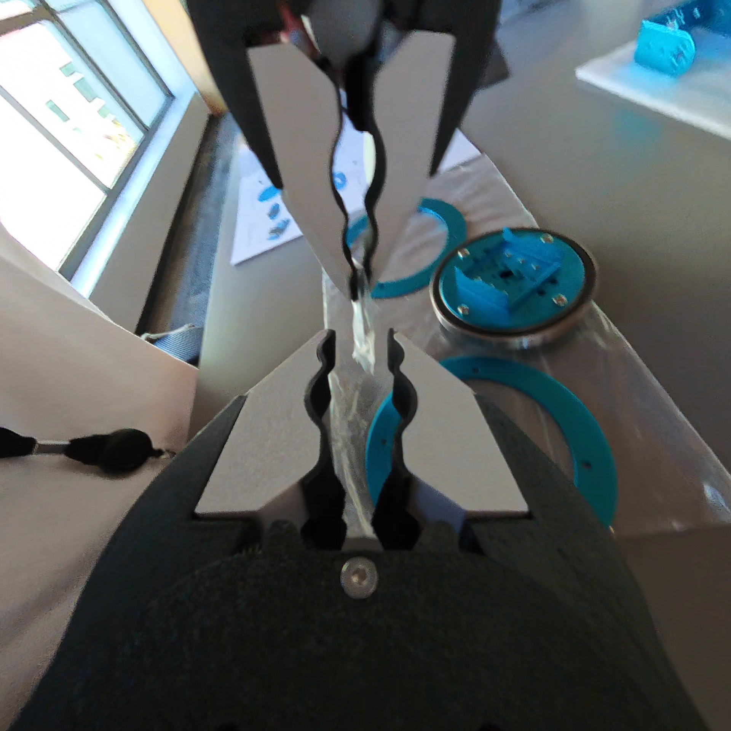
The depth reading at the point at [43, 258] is 172 cm.
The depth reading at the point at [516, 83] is 34 cm.
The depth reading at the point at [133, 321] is 176 cm.
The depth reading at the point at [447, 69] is 10 cm.
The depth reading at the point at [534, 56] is 36 cm.
